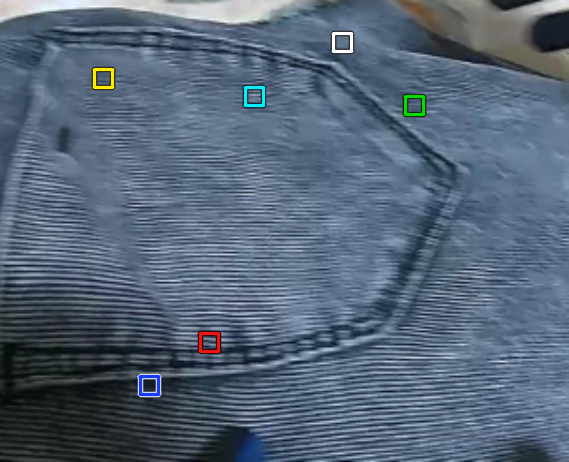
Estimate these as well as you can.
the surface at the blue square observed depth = 10.6 centimetres
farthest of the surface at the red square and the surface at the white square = the surface at the white square
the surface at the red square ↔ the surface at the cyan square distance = 7.9 centimetres
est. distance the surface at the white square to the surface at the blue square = 13.6 centimetres
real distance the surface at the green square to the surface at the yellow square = 10.1 centimetres
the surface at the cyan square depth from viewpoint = 15.9 centimetres
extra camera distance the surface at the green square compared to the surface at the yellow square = 2.5 centimetres
